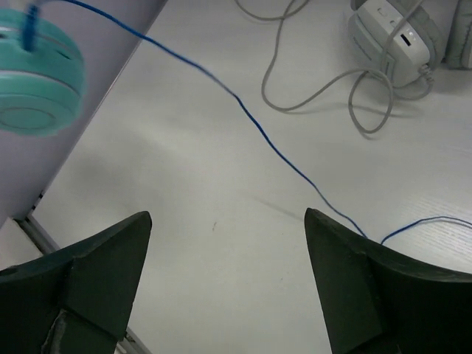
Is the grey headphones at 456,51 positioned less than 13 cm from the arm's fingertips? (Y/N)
N
